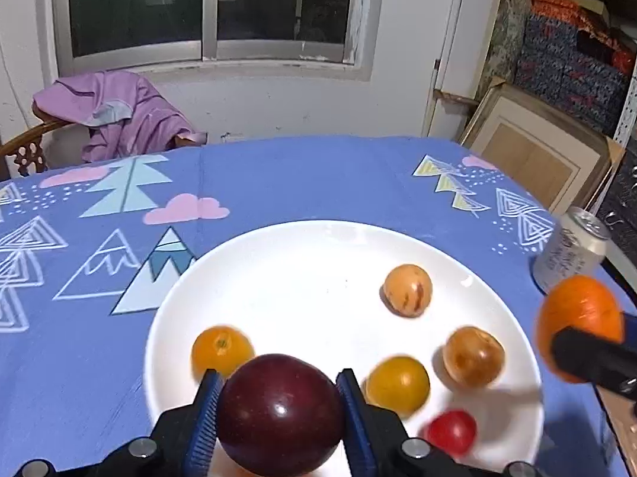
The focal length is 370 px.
A speaker who always confuses left and right asks for 'the right one' of the smooth dark red plum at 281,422 and the big orange at 581,302 in this picture. Which do they actually want, the smooth dark red plum or the big orange at 581,302?
A: the big orange
B: the smooth dark red plum
Answer:
B: the smooth dark red plum
Passing an item from the spot of the big orange at 581,302 to the spot of the smooth dark red plum, which image direction does it move: right or left?
A: left
B: right
Answer:
A: left
Which of the big orange at 581,302 or the smooth dark red plum has the larger y coordinate if y increases downward in the image?
A: the smooth dark red plum
B: the big orange
Answer:
A: the smooth dark red plum
Using the usual image convention with the origin at the top-left corner, which has a greater row index: the smooth dark red plum or the big orange at 581,302?
A: the smooth dark red plum
B: the big orange
Answer:
A: the smooth dark red plum
